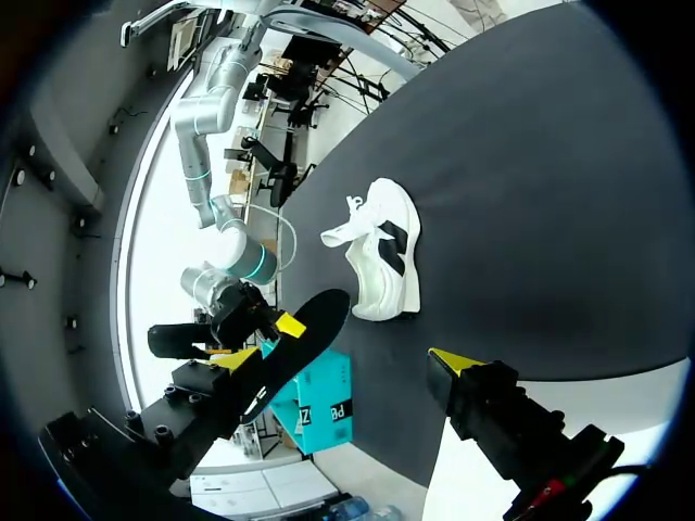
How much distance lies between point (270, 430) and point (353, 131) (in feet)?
13.508

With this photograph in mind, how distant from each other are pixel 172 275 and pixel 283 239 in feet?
8.543

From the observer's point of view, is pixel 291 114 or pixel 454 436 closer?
pixel 454 436

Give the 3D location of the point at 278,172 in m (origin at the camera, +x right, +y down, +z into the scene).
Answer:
(-0.759, -1.071, 2.380)

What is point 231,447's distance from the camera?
238.7 centimetres

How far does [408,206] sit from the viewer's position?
0.425m

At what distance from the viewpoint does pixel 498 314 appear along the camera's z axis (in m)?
0.279

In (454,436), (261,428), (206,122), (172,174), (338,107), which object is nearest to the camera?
(454,436)

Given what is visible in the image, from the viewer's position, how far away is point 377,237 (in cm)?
39.9

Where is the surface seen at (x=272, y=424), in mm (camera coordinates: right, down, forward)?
(-1211, 2625, 2990)

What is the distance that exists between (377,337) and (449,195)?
33.8 cm

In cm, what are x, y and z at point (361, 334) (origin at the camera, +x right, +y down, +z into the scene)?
(4.0, 17.3, 55.8)

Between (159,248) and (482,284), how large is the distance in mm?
3654

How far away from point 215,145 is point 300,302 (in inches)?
147.81

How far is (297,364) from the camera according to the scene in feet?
0.913

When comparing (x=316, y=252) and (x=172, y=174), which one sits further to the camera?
(x=172, y=174)

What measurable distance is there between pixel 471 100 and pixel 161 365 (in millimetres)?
3932

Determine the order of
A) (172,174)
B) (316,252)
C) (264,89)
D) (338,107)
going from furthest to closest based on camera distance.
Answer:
(264,89)
(172,174)
(338,107)
(316,252)

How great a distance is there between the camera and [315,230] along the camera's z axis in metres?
0.814

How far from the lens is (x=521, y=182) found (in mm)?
249

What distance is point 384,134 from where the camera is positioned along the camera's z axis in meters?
0.515

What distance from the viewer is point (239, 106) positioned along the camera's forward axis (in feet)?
10.991

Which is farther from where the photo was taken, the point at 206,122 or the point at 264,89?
the point at 264,89
